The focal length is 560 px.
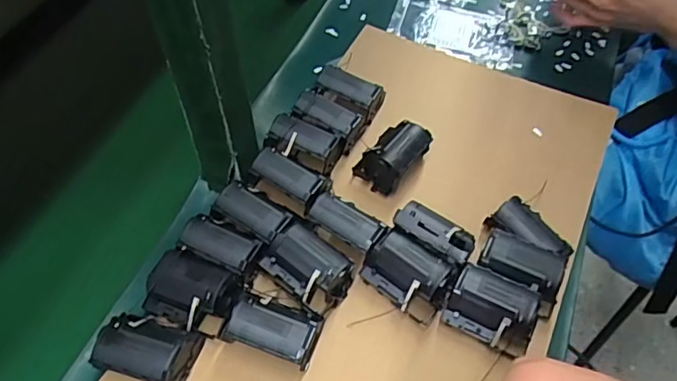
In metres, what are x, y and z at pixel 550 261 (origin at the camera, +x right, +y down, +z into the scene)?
(0.172, 0.058, 0.451)

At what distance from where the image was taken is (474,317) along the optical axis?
1.454ft

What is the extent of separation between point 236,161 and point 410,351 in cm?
22.0

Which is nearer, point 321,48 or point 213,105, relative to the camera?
point 213,105

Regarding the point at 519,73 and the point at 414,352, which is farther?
the point at 519,73

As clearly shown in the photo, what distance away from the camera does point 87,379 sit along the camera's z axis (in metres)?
0.426

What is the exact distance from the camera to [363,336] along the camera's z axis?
17.82 inches

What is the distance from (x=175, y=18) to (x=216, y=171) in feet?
0.530

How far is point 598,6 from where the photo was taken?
0.595 meters

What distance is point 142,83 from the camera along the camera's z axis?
652 mm

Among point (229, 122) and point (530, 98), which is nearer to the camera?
point (229, 122)

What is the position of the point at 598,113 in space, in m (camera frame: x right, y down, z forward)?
(0.278, -0.083, 0.594)

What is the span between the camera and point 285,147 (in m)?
0.527

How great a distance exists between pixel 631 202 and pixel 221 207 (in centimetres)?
52.6

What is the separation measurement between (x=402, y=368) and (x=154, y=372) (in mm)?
188

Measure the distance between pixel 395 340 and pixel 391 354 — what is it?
11 millimetres

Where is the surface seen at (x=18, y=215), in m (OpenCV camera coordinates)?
(-0.418, 0.032, 0.725)

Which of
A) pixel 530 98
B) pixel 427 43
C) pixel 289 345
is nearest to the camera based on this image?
pixel 289 345

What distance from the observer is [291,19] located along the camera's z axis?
0.778 meters

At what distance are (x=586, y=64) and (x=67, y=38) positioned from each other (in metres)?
0.598

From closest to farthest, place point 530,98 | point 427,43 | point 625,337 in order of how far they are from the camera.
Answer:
point 530,98 < point 427,43 < point 625,337

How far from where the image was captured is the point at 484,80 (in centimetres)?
61.9

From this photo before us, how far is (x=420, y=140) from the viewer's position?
529 millimetres
